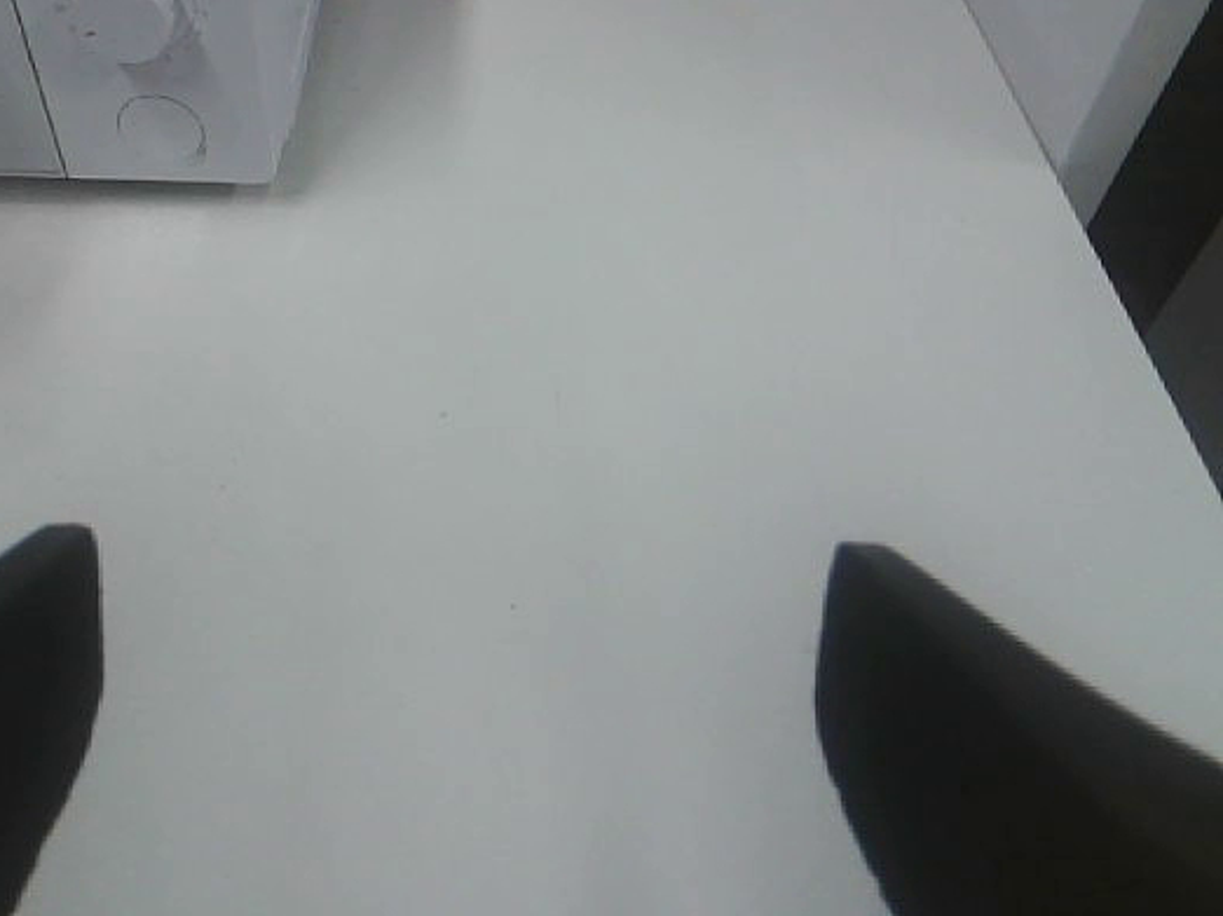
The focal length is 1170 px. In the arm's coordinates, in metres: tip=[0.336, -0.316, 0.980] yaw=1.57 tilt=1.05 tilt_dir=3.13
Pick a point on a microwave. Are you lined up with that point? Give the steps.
Microwave: pixel (193, 97)
Spot straight below the gripper: below the picture
Gap right in the picture ≈ -0.104 m
Gap up in the picture ≈ 0.325 m
Picture right, in the arm's axes = (cos(yaw), sin(yaw)) = (cos(1.57), sin(1.57)) = (0.001, 1.000)
Picture up, in the arm's axes = (-sin(yaw), cos(yaw)) = (-1.000, 0.001)
Move = gap right × picture right + gap up × picture up = -0.104 × (0.001, 1.000) + 0.325 × (-1.000, 0.001) = (-0.325, -0.104) m
Goal = tip + move = (0.336, -0.316) + (-0.325, -0.104) = (0.011, -0.420) m
Length of the move = √((-0.325)² + (-0.104)²) = 0.341 m
Lined up (within 0.02 m)? 0.341 ≥ 0.02, so no
